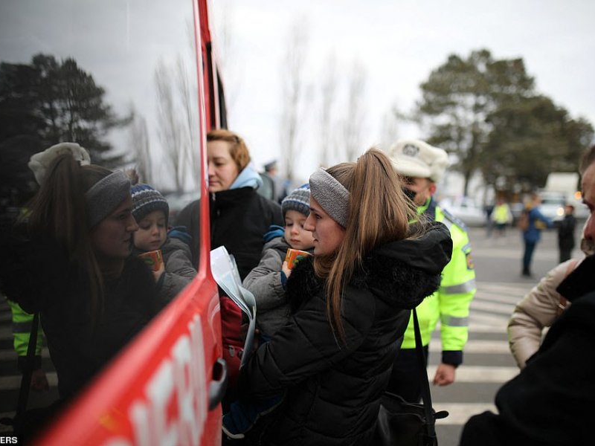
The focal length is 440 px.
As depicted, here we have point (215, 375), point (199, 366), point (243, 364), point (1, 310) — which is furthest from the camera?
point (243, 364)

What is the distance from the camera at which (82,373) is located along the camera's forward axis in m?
0.61

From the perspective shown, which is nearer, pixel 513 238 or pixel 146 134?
pixel 146 134

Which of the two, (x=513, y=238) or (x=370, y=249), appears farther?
(x=513, y=238)

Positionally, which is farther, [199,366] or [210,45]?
[210,45]

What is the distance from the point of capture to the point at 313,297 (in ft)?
4.47

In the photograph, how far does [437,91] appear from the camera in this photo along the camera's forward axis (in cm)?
3610

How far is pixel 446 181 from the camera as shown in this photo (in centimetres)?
4149

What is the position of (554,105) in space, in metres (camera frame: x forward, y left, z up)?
(43.22, -25.51, 11.63)

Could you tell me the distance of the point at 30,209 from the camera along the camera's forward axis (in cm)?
56

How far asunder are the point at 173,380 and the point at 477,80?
3973 cm

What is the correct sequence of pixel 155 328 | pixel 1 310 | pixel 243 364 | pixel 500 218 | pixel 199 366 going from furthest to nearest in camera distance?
pixel 500 218 > pixel 243 364 > pixel 199 366 > pixel 155 328 > pixel 1 310

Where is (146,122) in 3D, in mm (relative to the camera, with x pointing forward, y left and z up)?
(1034, 356, 238)

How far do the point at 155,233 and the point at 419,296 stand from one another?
82 centimetres

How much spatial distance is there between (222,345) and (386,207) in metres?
0.70

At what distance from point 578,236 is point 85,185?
27040 millimetres

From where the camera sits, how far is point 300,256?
5.46ft

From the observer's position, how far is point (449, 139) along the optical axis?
36437 millimetres

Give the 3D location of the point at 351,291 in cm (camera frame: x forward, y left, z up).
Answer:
(131, -16, -21)

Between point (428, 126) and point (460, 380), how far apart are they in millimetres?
35054

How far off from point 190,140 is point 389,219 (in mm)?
684

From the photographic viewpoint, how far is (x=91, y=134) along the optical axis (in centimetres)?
73

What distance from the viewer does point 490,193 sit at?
4219 cm
